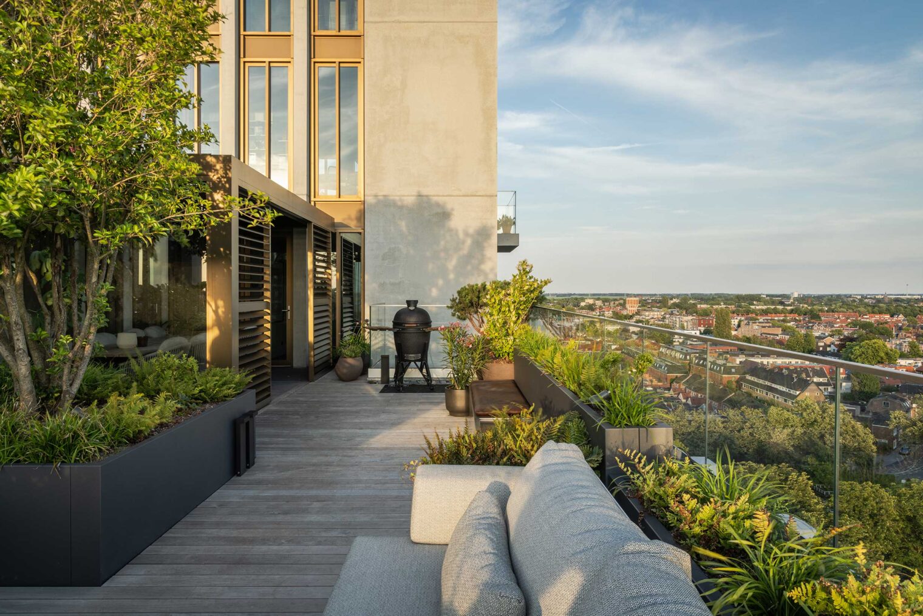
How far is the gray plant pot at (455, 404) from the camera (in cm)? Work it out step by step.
Edges: (456, 388), (456, 417)
Actual size ≈ 33.7 cm
Apparent size = 417 - 388 = 29 px
Focal length ≈ 540 px
Distance = focal length * actual size / apparent size = 540 * 33.7 / 29 = 627.5 cm
